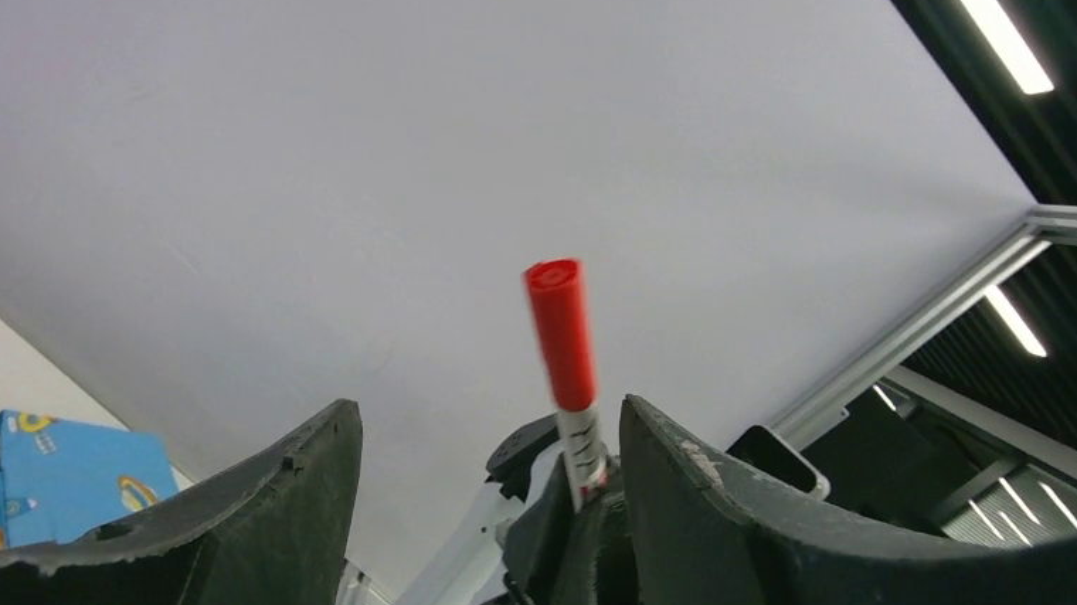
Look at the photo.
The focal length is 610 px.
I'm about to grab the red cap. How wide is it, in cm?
1.1 centimetres

